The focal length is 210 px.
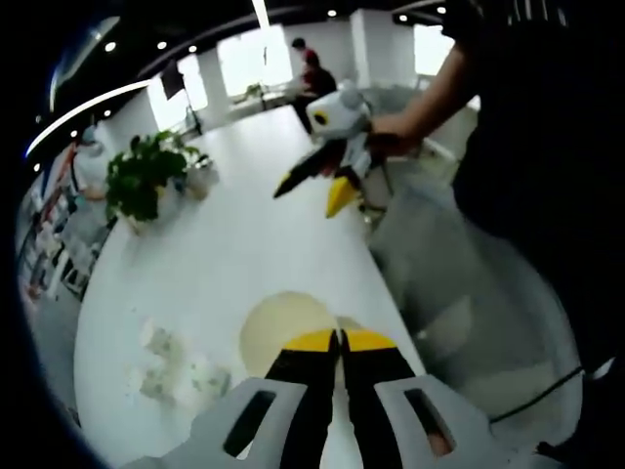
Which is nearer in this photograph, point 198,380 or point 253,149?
point 198,380

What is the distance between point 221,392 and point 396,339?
0.270 meters

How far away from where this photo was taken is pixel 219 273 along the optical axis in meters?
0.376

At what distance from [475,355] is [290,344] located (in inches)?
9.97

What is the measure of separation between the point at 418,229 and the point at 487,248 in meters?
0.111

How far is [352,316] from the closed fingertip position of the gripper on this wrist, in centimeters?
18.4

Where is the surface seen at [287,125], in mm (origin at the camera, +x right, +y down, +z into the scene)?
(-258, -626, 996)

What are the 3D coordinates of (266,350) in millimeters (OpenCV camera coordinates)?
(-45, 72, 117)

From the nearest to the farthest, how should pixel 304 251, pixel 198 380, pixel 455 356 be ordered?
1. pixel 198 380
2. pixel 455 356
3. pixel 304 251

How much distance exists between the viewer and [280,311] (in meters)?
0.131

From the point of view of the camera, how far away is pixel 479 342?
19.6 centimetres

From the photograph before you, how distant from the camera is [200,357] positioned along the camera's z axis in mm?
257

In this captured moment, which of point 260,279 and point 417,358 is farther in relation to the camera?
point 260,279

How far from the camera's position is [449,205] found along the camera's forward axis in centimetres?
24.4

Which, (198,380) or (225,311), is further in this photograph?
(225,311)

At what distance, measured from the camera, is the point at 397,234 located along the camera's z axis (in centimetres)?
32.4

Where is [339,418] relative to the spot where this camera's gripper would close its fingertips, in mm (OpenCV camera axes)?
(8, 179, 71)

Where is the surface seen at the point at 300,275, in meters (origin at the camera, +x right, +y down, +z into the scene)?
(-0.060, 0.060, 0.355)

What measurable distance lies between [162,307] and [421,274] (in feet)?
1.707

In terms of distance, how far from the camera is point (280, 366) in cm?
7.2

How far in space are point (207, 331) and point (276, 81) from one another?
5.125 metres

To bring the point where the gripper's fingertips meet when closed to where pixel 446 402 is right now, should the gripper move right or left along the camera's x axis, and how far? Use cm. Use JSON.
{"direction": "right", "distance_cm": 3.8}

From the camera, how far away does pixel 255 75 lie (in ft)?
10.944

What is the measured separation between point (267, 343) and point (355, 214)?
35.6 cm

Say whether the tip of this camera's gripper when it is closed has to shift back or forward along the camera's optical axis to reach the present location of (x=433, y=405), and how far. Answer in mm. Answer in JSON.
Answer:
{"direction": "back", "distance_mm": 81}

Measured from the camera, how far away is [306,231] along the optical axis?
0.425m

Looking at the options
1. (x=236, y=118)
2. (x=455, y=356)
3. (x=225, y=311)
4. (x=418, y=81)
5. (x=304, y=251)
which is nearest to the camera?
(x=455, y=356)
